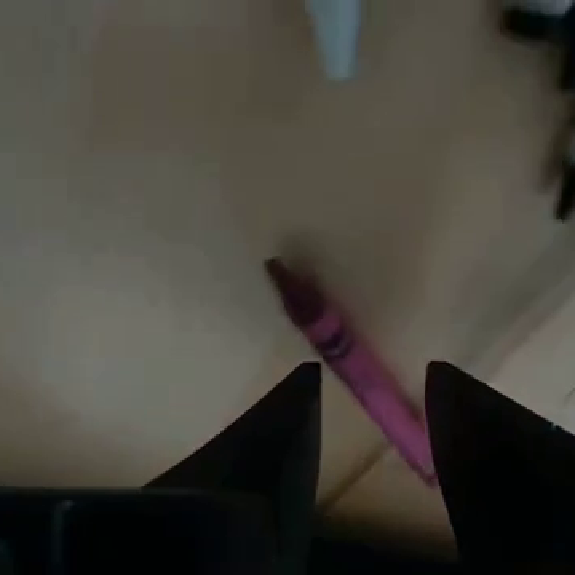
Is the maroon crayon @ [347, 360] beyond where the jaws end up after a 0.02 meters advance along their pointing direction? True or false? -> False
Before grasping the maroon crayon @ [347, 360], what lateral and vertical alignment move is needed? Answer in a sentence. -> Lining the jaws up with the maroon crayon @ [347, 360] requires a translation of 0.006 meters to the left and 0.001 meters up.
